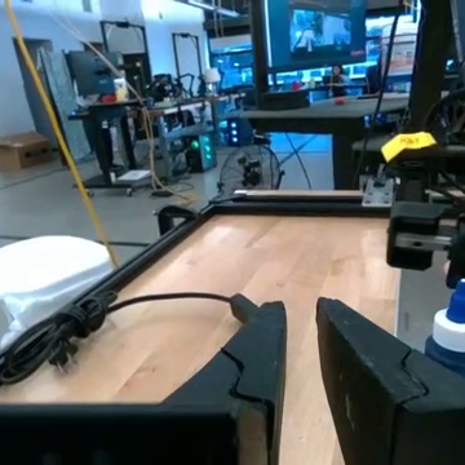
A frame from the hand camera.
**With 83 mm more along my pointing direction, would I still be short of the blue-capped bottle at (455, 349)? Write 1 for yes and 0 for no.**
1

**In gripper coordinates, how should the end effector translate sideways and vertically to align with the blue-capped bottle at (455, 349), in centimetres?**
Move the gripper 10.8 cm right and 9.4 cm down.

